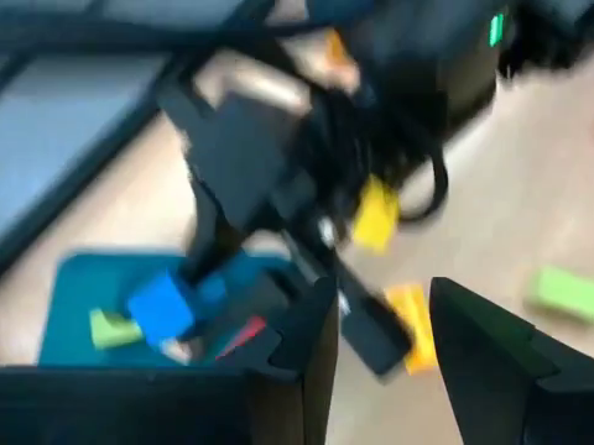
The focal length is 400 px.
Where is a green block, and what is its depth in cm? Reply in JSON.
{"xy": [583, 297], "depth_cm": 31.9}
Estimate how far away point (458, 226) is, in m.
0.369
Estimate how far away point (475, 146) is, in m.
0.391
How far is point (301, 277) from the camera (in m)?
0.195
